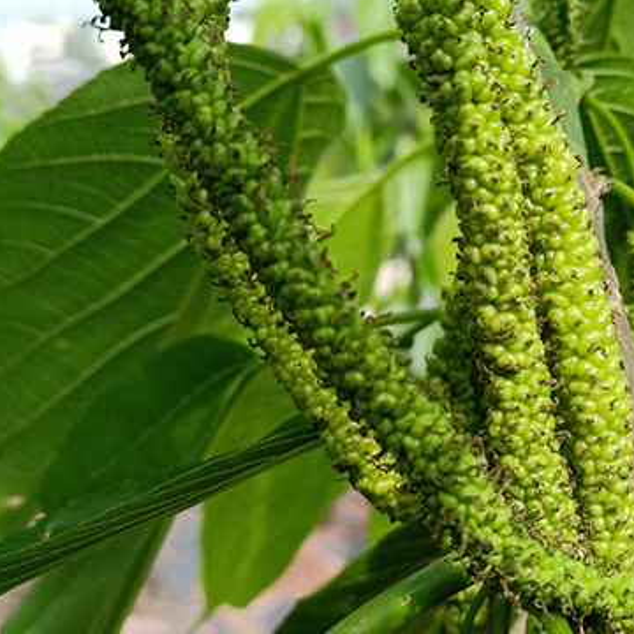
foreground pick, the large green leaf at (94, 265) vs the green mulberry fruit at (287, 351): the green mulberry fruit
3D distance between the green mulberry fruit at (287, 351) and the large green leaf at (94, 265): 15.2 centimetres
